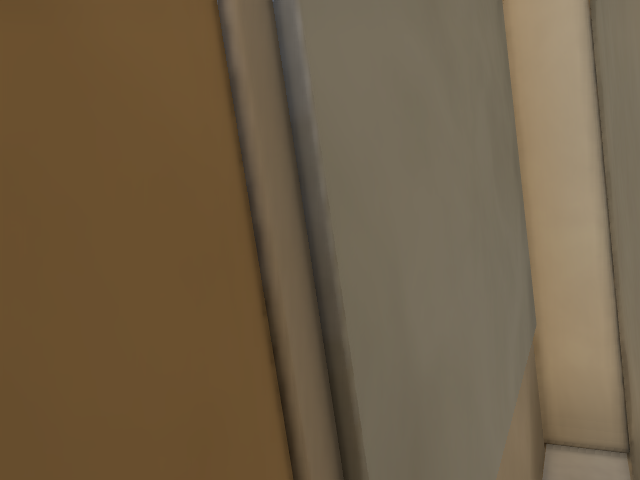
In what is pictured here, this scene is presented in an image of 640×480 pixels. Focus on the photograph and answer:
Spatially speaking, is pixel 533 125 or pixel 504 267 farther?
pixel 533 125

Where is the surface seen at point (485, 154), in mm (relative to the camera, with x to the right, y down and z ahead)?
(322, -166, 915)

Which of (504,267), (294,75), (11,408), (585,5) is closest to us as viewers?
(11,408)

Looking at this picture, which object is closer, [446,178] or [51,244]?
[51,244]

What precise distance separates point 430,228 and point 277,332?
0.30m

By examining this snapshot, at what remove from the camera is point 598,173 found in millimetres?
1408

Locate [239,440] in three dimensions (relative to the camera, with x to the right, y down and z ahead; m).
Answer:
(-0.048, 0.119, 0.280)

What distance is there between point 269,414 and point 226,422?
0.138ft

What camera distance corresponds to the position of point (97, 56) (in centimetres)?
21.7

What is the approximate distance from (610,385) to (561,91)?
3.039ft

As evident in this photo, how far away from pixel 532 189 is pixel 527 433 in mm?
732

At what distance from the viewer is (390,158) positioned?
1.495ft

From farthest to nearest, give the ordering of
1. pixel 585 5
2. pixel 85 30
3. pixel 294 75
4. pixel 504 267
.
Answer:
pixel 585 5 > pixel 504 267 > pixel 294 75 > pixel 85 30

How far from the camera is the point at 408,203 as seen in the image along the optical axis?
0.49 metres

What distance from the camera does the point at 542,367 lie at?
5.143ft

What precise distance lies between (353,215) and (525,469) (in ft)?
3.58

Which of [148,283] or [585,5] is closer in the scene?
[148,283]

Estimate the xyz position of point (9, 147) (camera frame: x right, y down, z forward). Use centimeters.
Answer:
(-11.9, -3.5, 18.0)

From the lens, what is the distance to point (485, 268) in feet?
2.70

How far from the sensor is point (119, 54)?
22.8 cm

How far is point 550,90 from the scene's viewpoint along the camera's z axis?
1435 millimetres

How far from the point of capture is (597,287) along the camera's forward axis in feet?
4.77

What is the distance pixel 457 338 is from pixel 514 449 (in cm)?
59.7
